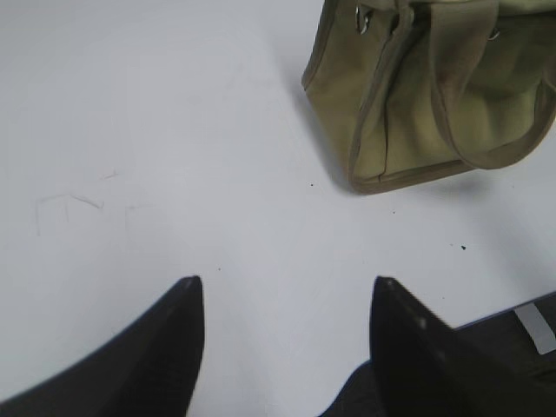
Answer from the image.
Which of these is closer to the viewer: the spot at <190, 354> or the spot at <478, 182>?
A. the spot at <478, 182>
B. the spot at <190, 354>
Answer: B
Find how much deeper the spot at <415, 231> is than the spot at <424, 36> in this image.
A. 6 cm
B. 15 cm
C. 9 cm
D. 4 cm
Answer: C
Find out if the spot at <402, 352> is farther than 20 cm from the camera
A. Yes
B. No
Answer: B
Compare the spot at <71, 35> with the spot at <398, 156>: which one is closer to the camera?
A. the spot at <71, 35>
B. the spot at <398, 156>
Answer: B
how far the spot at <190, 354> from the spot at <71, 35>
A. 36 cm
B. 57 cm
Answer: B
